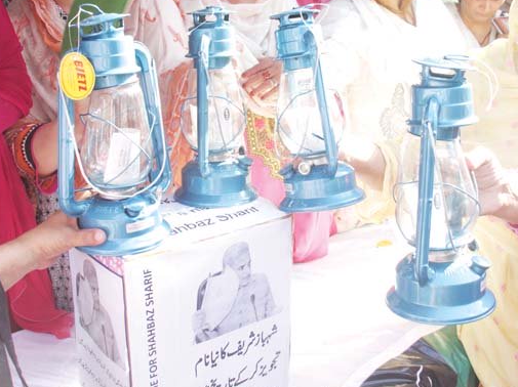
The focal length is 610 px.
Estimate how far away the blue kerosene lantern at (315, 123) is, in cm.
111.9
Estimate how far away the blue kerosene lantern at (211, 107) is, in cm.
115.6
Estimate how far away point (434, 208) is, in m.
0.902
